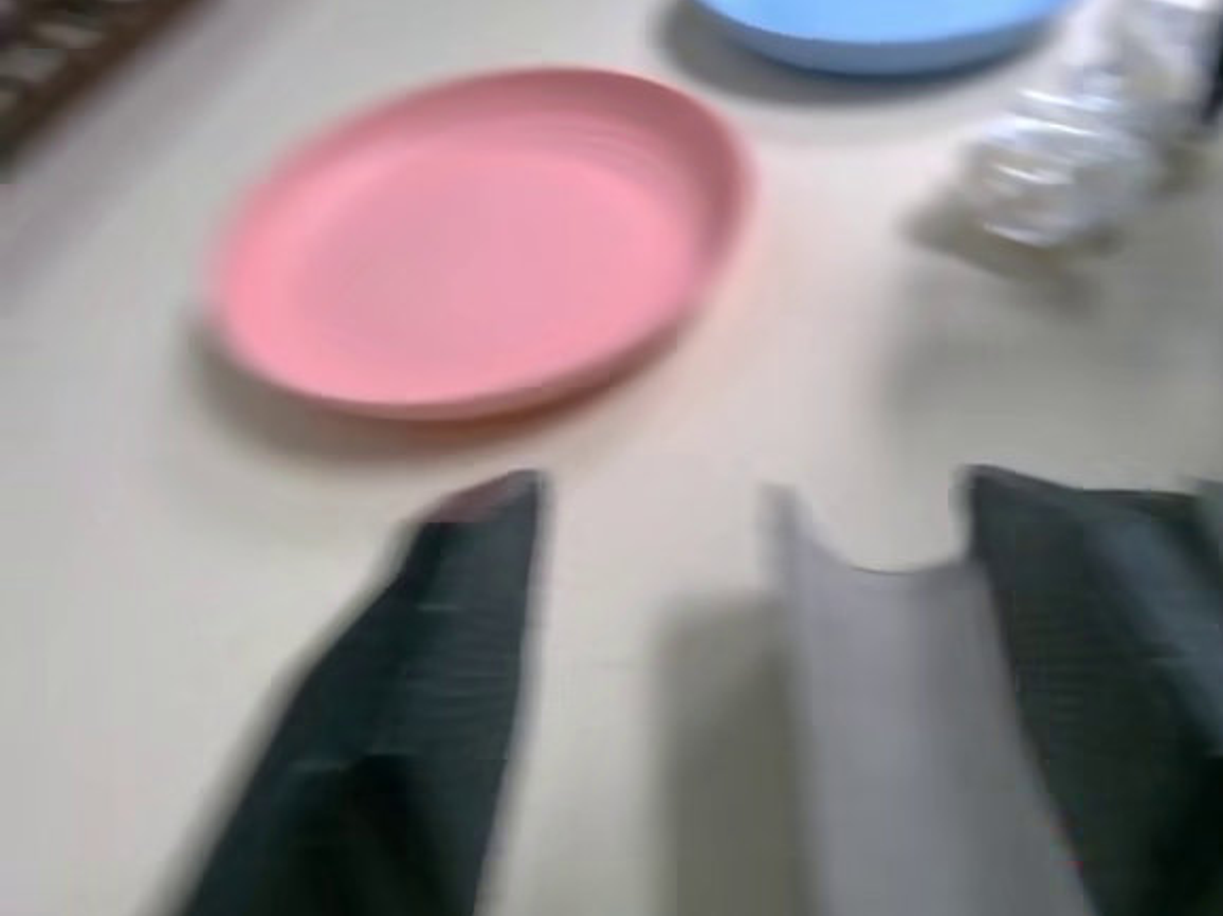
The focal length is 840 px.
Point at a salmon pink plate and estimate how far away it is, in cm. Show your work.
Pixel: (388, 309)
Opposite edges: (213, 305), (750, 186)
Size in the image = √((750 − 213)² + (305 − 186)²) = 550 px
Physical size ≈ 19.1 cm
Depth = focal length × physical size ÷ size in the image = 840 × 19.1 ÷ 550 = 29.2 cm
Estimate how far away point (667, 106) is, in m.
0.328
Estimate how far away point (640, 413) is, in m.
0.251
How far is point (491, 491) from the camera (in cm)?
9.4
